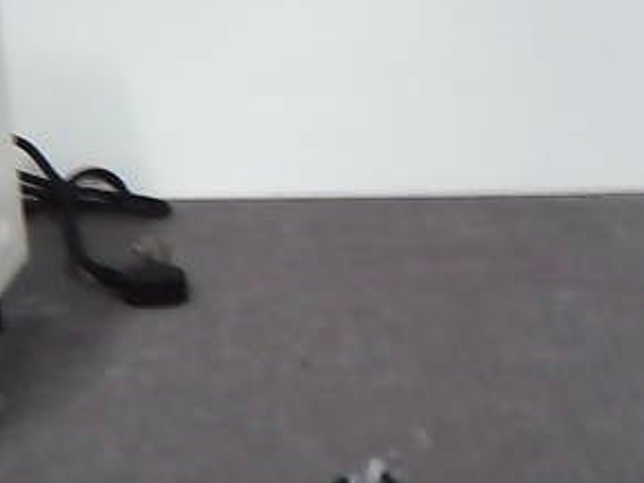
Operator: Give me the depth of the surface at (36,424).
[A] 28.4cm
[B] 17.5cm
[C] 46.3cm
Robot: C
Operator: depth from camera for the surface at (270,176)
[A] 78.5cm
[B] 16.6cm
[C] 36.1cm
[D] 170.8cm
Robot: A
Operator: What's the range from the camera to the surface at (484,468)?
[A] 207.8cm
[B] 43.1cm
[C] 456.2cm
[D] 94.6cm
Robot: B
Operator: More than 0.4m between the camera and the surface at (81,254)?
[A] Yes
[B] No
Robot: A
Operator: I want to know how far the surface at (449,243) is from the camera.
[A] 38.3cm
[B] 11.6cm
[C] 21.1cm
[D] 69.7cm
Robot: D
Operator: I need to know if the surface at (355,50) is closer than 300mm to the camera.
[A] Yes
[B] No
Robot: B
